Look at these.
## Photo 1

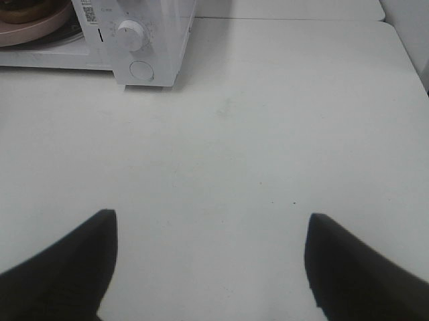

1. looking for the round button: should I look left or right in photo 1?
Left
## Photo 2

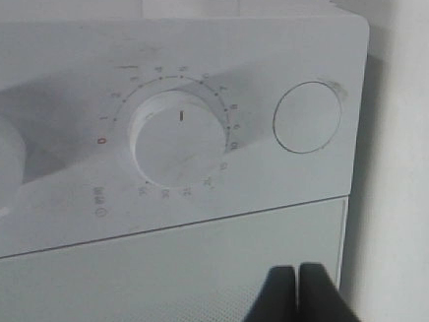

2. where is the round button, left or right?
Right
